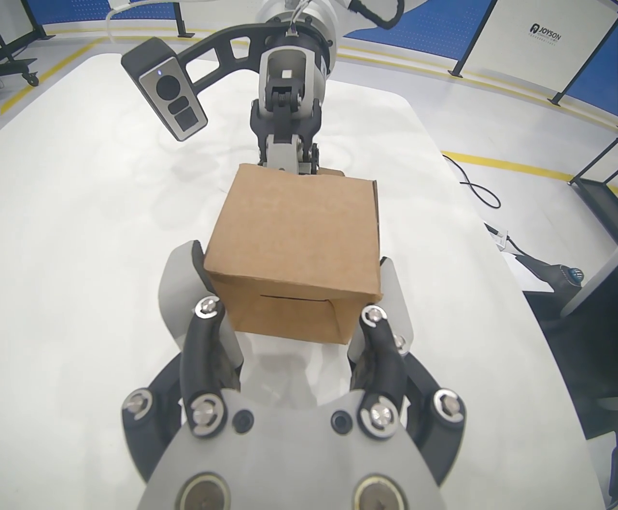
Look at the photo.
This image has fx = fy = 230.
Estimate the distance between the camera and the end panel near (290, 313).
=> 0.125 m
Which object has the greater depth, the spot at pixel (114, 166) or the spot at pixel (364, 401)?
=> the spot at pixel (114, 166)
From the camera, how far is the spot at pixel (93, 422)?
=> 0.122 m
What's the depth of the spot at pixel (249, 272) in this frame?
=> 0.098 m
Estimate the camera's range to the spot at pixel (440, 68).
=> 2.425 m
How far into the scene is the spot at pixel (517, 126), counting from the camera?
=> 1.901 m
